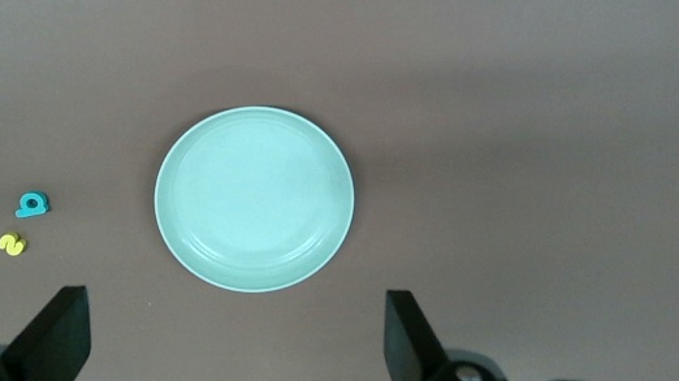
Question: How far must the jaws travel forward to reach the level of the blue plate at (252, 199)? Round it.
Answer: 14 in

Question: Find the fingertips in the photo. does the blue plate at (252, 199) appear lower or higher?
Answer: Higher

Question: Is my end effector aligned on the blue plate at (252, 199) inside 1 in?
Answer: No

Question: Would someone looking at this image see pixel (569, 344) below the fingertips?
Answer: Yes

